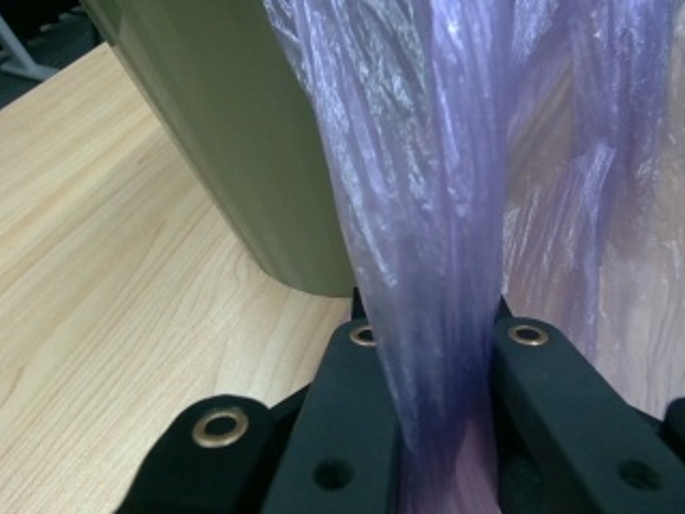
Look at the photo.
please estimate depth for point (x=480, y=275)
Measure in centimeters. 8.7 cm
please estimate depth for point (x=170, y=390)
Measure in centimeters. 24.2 cm
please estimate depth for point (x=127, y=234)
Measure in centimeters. 31.8 cm
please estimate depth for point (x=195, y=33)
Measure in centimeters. 14.3 cm
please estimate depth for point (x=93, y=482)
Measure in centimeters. 22.0 cm
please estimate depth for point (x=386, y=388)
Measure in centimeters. 6.6 cm
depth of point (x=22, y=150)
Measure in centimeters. 39.7 cm
